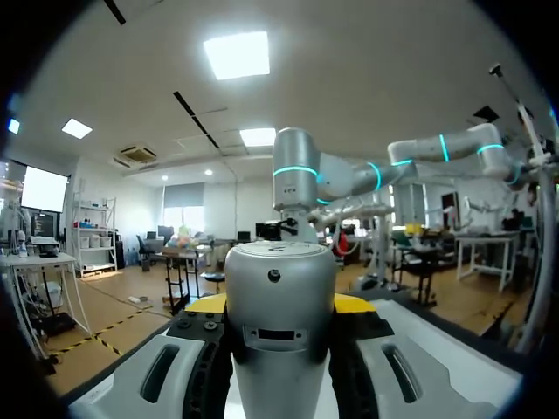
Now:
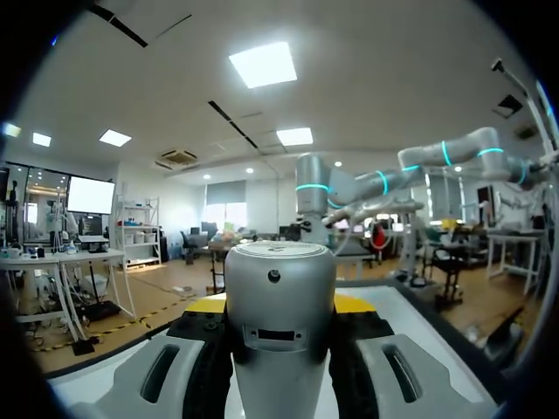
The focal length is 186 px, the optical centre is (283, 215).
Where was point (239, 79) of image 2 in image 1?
[209, 69]
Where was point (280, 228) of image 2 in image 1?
[238, 233]
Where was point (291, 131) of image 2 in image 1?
[254, 131]
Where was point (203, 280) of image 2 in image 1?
[160, 290]
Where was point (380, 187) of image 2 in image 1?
[373, 180]
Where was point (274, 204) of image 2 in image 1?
[233, 209]
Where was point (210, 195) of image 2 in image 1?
[168, 198]
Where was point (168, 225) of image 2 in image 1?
[124, 228]
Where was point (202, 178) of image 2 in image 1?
[160, 179]
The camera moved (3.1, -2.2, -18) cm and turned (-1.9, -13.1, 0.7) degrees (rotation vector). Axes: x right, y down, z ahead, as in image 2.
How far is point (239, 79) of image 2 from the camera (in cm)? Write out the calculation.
Same point in image 1: (209, 69)
Lens distortion: too large to triangulate
Depth ≈ 166.4 cm
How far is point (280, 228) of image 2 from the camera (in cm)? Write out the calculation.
Same point in image 1: (238, 233)
Lens distortion: small
Corrected for the turn = (238, 233) rotated by (1.9, 13.1, -0.7) degrees = (282, 227)
Shift in x = 282 - 280 = 2 px, too small to triangulate
Depth ≈ 517.1 cm
